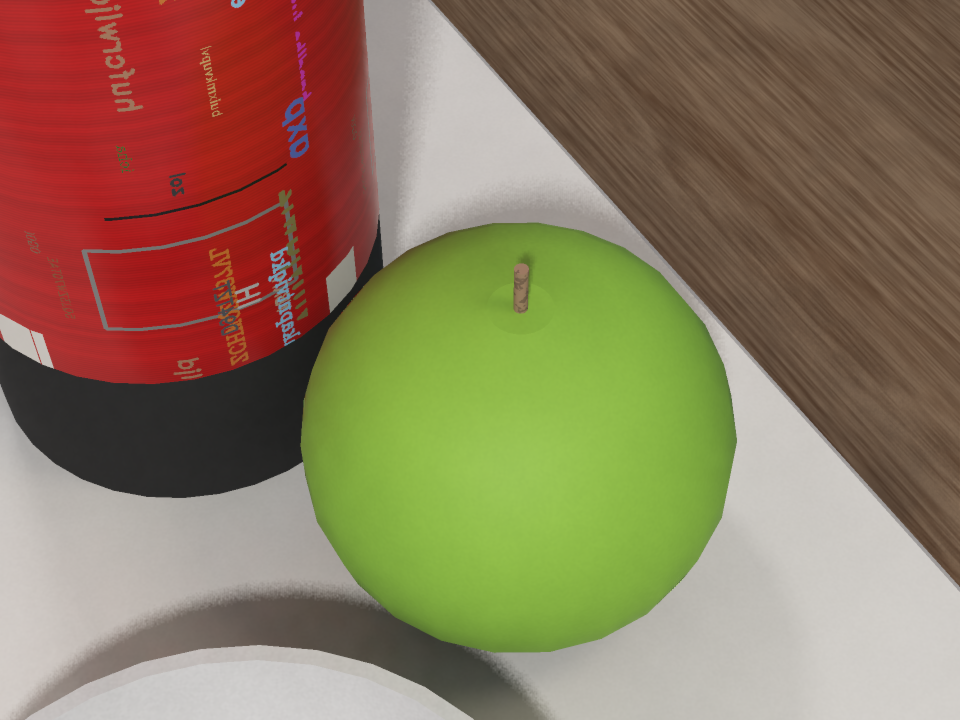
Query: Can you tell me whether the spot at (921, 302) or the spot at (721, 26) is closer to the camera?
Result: spot at (921, 302)
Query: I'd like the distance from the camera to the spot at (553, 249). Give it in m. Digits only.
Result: 0.298
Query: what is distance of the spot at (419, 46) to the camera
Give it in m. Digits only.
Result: 0.442
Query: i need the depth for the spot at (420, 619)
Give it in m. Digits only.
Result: 0.299
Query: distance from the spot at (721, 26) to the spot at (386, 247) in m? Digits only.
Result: 1.530
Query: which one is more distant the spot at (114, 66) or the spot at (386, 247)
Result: spot at (386, 247)
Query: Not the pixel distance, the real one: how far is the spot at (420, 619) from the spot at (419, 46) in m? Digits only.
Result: 0.193
